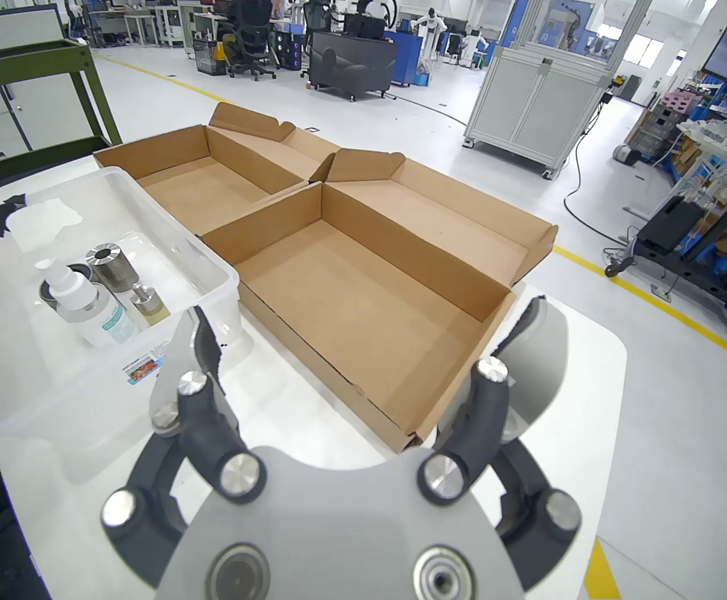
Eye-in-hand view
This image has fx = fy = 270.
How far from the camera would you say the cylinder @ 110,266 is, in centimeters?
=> 31.0 cm
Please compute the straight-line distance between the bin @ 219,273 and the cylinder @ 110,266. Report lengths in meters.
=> 0.163 m
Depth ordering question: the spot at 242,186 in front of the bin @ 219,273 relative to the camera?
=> no
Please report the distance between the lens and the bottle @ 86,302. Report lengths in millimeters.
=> 212 mm
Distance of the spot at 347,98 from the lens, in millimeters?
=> 3300 mm
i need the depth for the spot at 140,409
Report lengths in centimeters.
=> 24.2 cm
